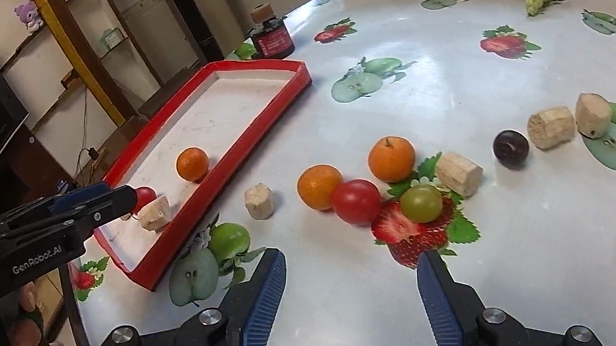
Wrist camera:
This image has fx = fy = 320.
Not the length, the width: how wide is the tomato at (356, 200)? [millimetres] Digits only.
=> 33
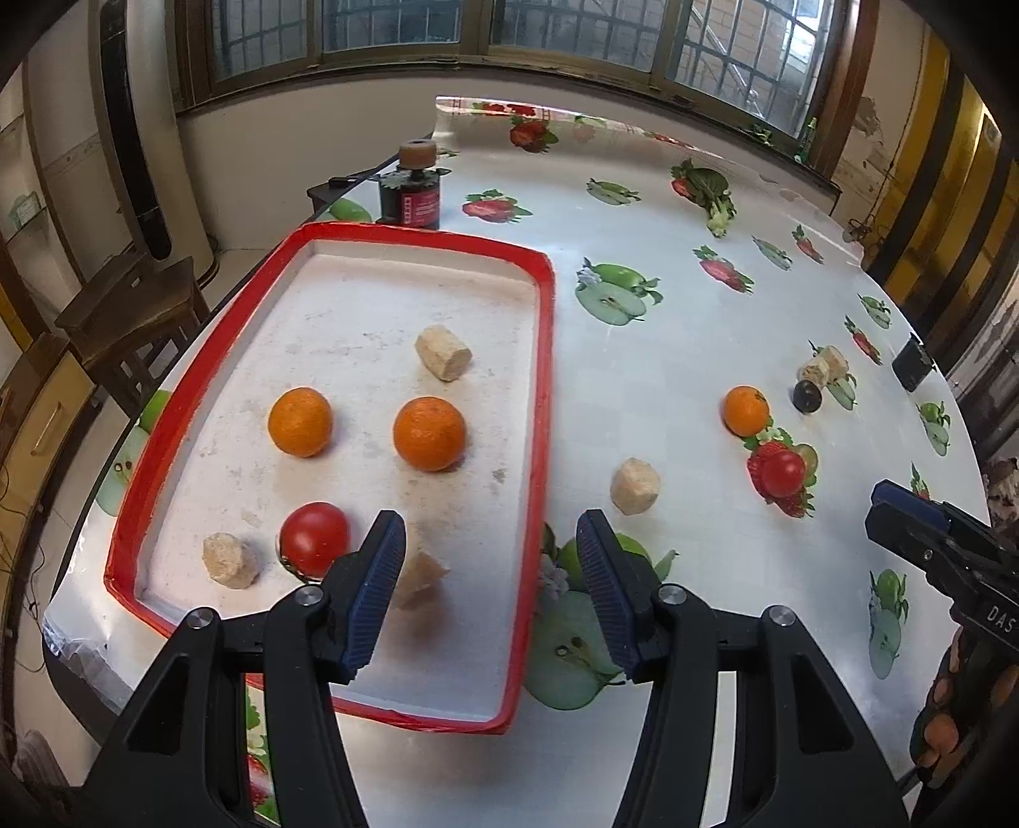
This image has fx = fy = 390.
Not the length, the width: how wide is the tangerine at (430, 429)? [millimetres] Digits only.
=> 34
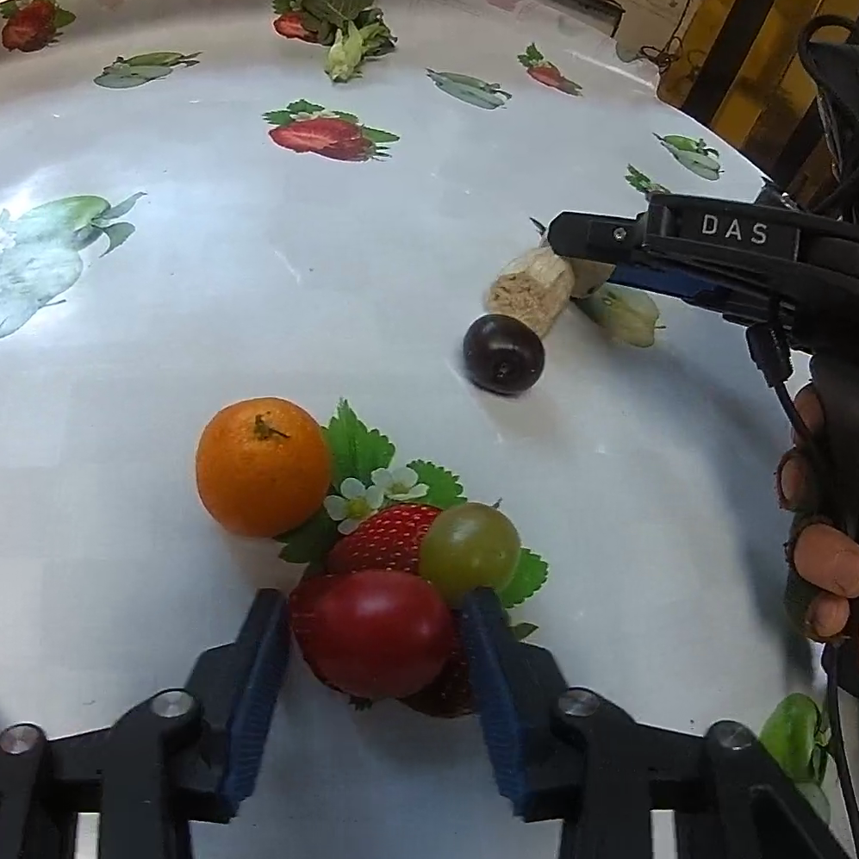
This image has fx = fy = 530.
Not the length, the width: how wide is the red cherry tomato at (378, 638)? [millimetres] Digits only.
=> 33
